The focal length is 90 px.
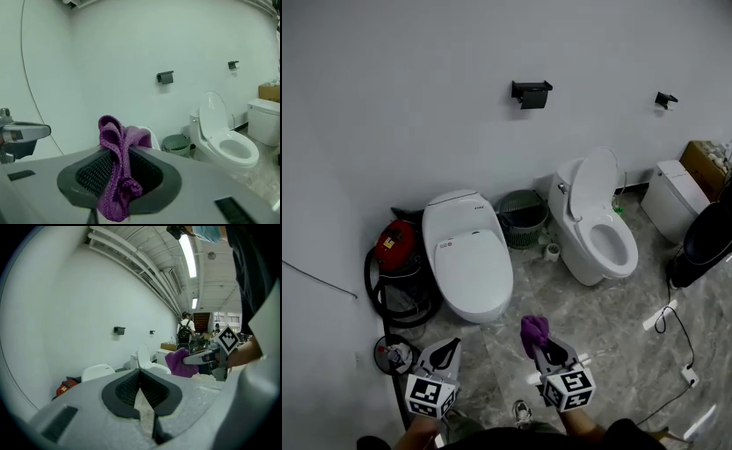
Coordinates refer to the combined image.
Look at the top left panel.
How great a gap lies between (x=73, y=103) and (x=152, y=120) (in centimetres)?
100.5

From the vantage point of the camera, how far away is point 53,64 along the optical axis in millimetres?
612

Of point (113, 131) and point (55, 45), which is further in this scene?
point (55, 45)

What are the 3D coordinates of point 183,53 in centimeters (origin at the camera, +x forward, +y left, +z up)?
(101.9, -58.0, 70.8)

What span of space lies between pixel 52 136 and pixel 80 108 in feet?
1.712

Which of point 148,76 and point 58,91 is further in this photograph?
point 148,76

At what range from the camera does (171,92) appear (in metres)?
1.137

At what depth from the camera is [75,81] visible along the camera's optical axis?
3.216ft

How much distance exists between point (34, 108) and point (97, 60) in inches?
37.11

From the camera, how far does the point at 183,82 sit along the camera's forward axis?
110.9 centimetres

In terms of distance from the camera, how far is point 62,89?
0.745 metres

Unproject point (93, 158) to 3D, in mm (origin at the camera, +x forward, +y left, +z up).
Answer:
(69, 38, -40)

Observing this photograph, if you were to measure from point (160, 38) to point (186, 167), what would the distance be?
1.330 meters

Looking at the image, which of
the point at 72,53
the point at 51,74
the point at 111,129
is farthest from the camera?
the point at 72,53

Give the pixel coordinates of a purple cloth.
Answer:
(116, 181)

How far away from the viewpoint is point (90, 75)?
3.497 ft

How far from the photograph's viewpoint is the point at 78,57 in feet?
3.245

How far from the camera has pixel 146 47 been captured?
3.259ft
